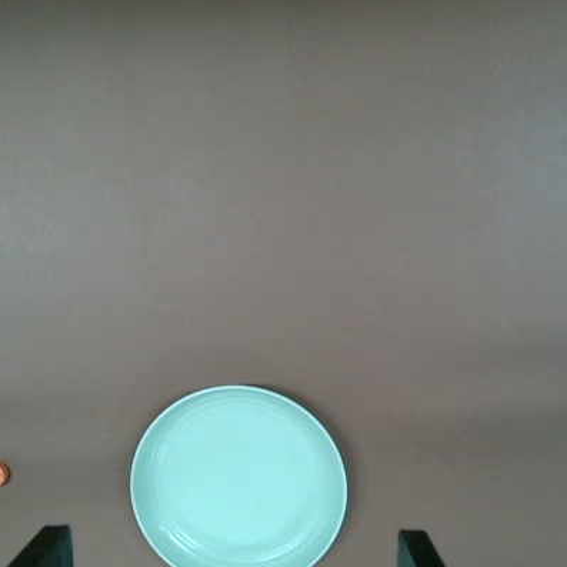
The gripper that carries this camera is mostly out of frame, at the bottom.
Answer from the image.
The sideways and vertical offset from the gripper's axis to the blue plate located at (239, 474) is 21 millimeters left and 108 millimeters down.
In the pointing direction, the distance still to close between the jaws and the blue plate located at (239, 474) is 348 millimeters.
